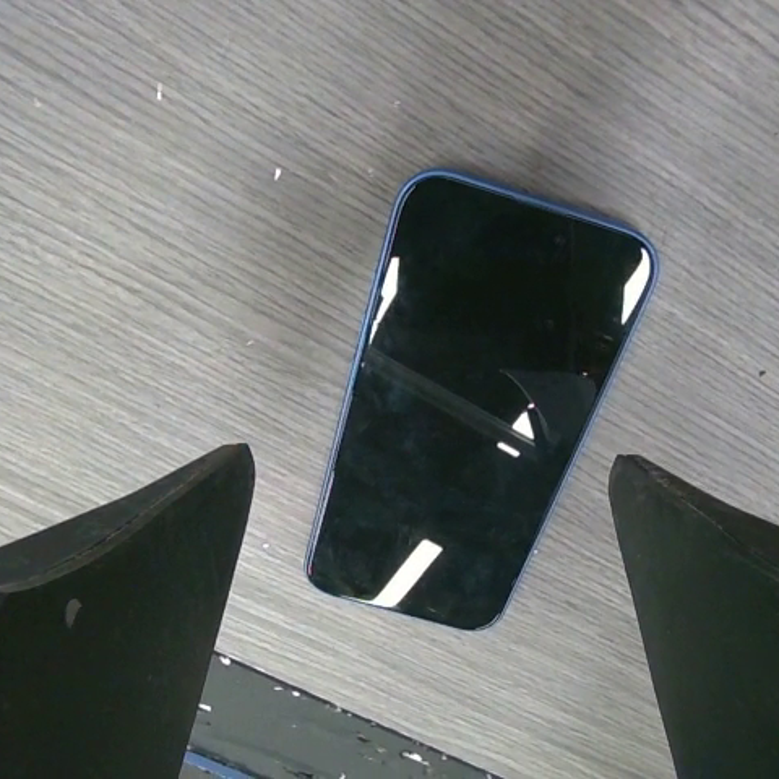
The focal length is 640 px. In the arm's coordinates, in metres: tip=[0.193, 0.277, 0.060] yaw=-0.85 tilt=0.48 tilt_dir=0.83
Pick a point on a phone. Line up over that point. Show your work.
Phone: pixel (507, 301)
Spot straight below the gripper: (437, 398)
Offset right in the picture: about 0.019 m
Offset up in the picture: about 0.030 m
Picture right, in the arm's axes = (cos(yaw), sin(yaw)) = (cos(-0.85), sin(-0.85)) = (0.660, -0.751)
Picture up, in the arm's axes = (-sin(yaw), cos(yaw)) = (0.751, 0.660)
Move = offset right * picture right + offset up * picture up = 0.019 * (0.660, -0.751) + 0.030 * (0.751, 0.660) = (0.035, 0.006) m
New position = tip + move = (0.193, 0.277) + (0.035, 0.006) = (0.228, 0.283) m
Length of the move = sqrt(0.035^2 + 0.006^2) = 0.036 m
Lined up already (within 0.02 m)? 0.036 >= 0.02, so no
